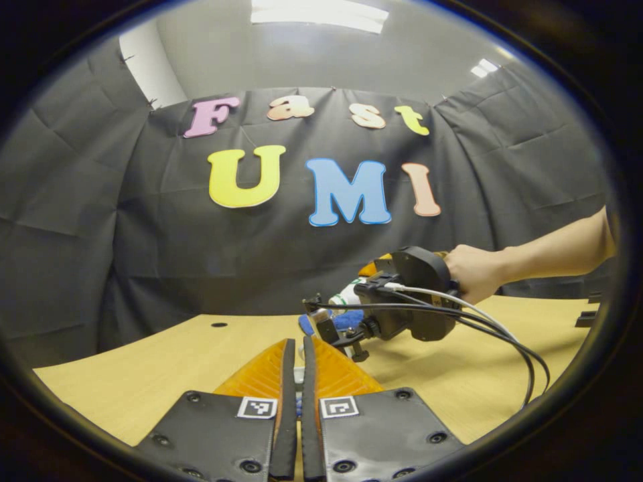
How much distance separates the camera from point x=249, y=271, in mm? 772 mm
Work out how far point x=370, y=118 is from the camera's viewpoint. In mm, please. 1014 mm
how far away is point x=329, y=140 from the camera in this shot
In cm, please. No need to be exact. 93 cm
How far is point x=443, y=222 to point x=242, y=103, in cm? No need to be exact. 132 cm
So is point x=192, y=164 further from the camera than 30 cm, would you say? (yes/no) Yes
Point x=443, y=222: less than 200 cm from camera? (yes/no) Yes
